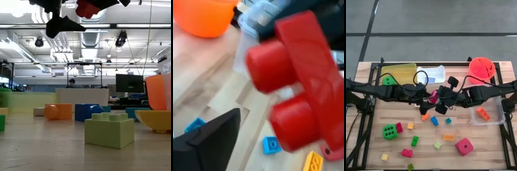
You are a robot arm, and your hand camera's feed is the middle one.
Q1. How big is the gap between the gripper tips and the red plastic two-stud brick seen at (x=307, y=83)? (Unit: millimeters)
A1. 47 mm away.

